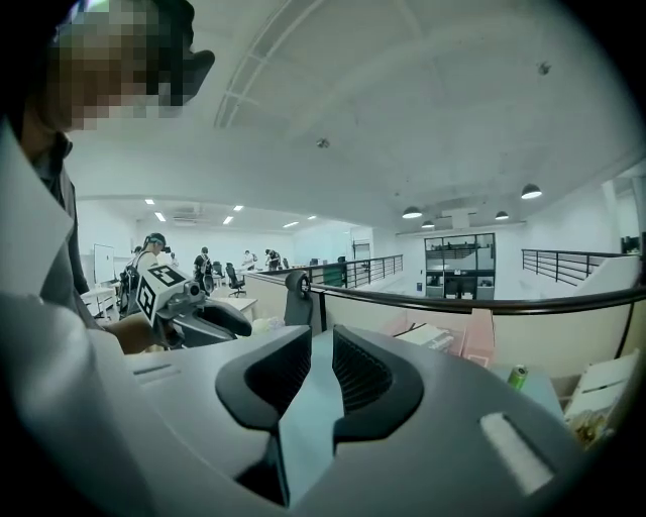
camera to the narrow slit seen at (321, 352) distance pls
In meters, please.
Roughly 0.717 meters from the viewpoint.
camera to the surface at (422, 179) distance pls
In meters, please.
Roughly 3.792 meters from the viewpoint.
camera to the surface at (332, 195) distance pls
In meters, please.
Roughly 3.523 meters from the viewpoint.
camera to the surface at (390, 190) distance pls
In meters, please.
Roughly 4.392 meters from the viewpoint.
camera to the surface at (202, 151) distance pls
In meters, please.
Roughly 1.668 meters from the viewpoint.
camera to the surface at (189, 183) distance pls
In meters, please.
Roughly 1.634 meters from the viewpoint.
